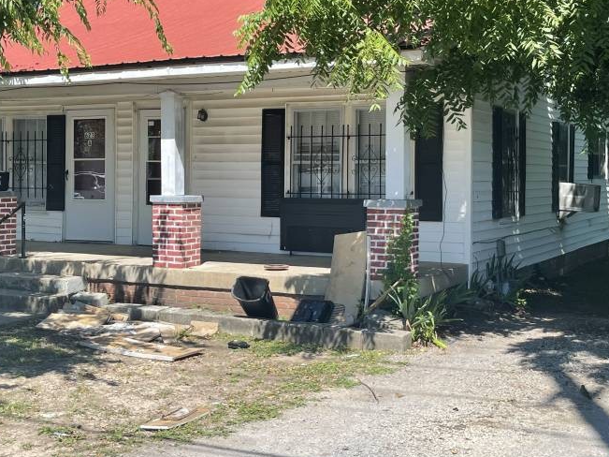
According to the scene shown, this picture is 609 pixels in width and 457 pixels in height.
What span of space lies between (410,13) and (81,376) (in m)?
4.34

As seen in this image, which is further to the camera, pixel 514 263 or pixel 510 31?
pixel 514 263

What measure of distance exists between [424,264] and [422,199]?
2.78ft

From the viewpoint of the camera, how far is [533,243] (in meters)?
14.4

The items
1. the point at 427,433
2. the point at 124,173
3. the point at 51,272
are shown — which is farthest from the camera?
the point at 124,173

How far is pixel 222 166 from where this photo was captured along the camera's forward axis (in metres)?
13.3

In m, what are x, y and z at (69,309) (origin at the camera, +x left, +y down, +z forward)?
(2.88, 0.99, 10.80)

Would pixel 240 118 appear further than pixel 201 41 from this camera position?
Yes

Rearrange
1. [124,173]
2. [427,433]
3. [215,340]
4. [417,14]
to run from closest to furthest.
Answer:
[427,433], [417,14], [215,340], [124,173]

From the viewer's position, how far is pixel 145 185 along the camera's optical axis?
13.8 meters

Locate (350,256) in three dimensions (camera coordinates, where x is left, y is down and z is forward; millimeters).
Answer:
(-499, 299, 9821)

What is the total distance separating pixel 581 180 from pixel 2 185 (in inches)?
438

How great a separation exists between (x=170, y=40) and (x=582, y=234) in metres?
9.92

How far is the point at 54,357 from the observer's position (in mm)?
8640

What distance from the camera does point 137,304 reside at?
11034 millimetres

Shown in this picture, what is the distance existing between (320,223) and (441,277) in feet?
7.97

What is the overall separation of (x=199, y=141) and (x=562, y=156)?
6.78m

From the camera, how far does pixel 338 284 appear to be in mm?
9917

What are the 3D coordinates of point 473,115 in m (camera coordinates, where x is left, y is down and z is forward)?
(-2.16, -1.44, 11.42)

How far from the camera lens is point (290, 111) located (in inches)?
499

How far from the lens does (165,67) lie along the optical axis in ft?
34.0

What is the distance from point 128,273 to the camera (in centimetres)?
1112

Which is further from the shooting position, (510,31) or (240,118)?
(240,118)
